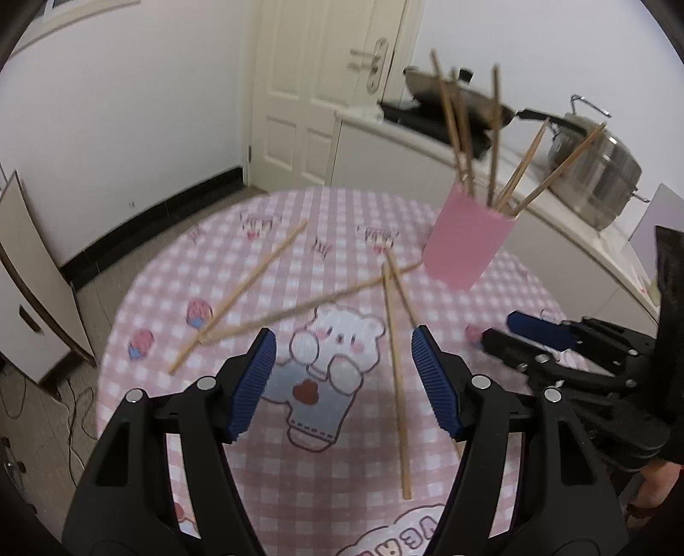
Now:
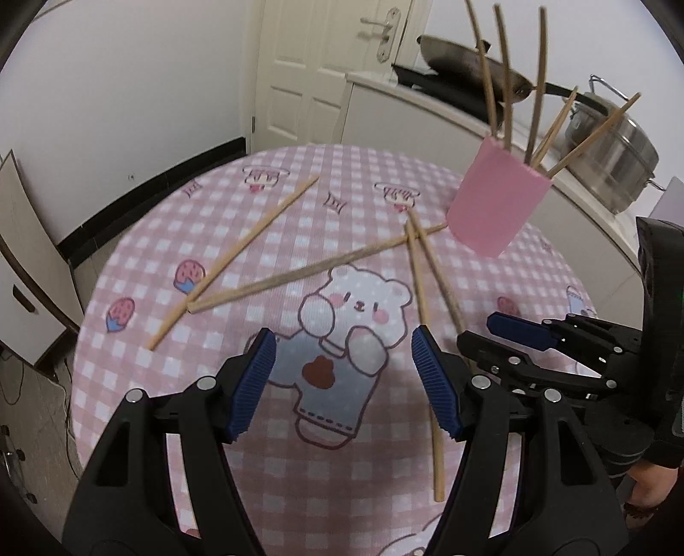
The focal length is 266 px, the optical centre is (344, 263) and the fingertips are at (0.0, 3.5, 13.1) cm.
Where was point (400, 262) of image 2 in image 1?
[376, 300]
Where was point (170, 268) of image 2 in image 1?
[182, 307]
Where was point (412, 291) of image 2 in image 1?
[385, 324]
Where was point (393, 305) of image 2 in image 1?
[368, 337]
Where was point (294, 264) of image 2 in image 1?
[286, 303]
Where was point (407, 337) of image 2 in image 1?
[379, 362]
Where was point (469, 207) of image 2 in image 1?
[442, 246]
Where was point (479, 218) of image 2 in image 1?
[449, 257]
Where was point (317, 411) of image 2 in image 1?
[304, 422]
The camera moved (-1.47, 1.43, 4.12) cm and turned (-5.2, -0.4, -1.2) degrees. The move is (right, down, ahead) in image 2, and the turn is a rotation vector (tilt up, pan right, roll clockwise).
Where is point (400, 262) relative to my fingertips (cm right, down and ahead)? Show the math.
Same point in image 1: (376, 300)
Lens distortion: small
Without the rotation = (376, 300) rotated by (5.2, 0.4, 1.2) degrees = (377, 276)
Disparity in x = 377 − 400 = -23 px
Pixels from centre = 377 − 344 = 33 px
Depth = (focal length × move right − pixels from centre × move ahead) ÷ disparity = (266 × (-1.47) − 33 × 4.12) ÷ (-23) = (-391.02 − 135.96) ÷ (-23) = -526.98 ÷ (-23) = 22.9 cm
Right of the camera = (x − centre x) × depth ÷ focal length = (400 − 344) × 22.9 ÷ 266 = 4.8 cm
Down from the camera = (y − centre y) × depth ÷ focal length = (262 − 263) × 22.9 ÷ 266 = -0.1 cm
Offset = (right, down, depth) − fingertips = (4.8, -0.1, 22.9) − (0.0, 3.5, 13.1) = (4.8, -3.6, 9.8) cm
If I closed now, would that point be between the fingertips? no
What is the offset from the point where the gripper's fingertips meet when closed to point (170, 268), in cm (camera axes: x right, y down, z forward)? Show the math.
Same point in image 1: (182, 307)
Lens distortion: too large to triangulate
Depth by eye ≈ 17.7 cm
Right of the camera ≈ -13.7 cm
Down from the camera ≈ 0.4 cm
Offset = (right, down, depth) − fingertips = (-13.7, 0.4, 17.7) − (0.0, 3.5, 13.1) = (-13.7, -3.1, 4.6) cm
If I closed now, would that point be between the fingertips? no
